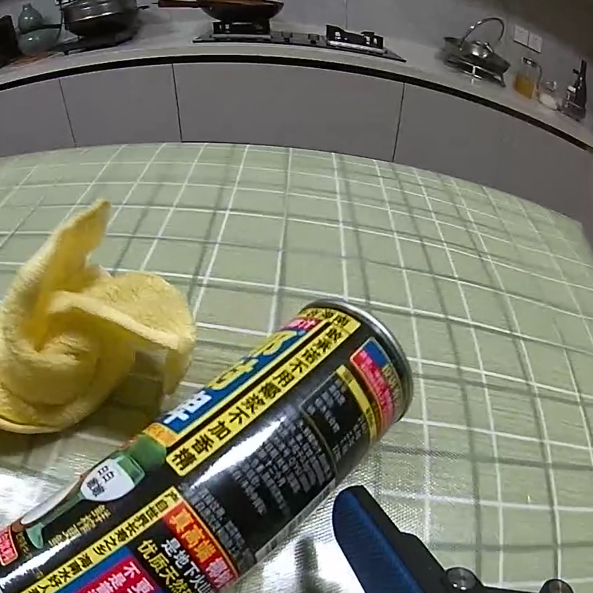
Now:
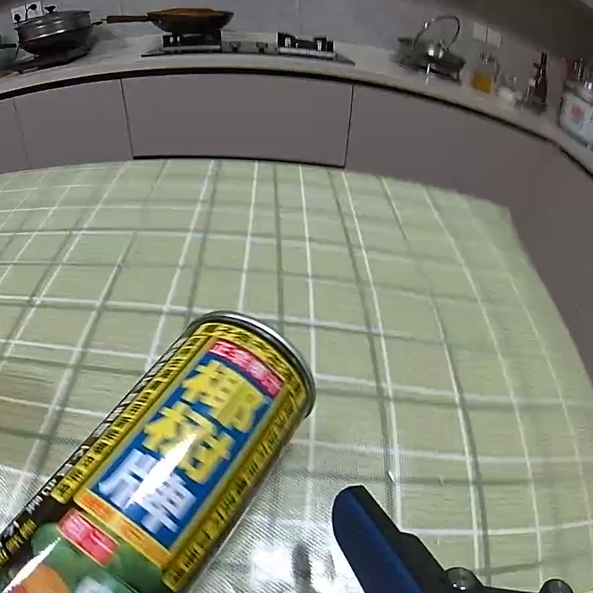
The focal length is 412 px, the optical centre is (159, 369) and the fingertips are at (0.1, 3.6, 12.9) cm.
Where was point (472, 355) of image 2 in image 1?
[556, 353]
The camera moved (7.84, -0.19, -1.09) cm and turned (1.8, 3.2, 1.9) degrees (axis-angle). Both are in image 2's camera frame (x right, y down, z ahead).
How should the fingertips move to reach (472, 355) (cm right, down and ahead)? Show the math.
In image 1: (556, 353)
Lens distortion: too large to triangulate
Estimated depth ≈ 16.5 cm
Right of the camera ≈ 16.0 cm
Down from the camera ≈ -0.7 cm
Offset = (right, down, depth) − fingertips = (16.0, -0.7, 16.5) − (0.1, 3.6, 12.9) = (15.9, -4.3, 3.6) cm
Between the fingers? no
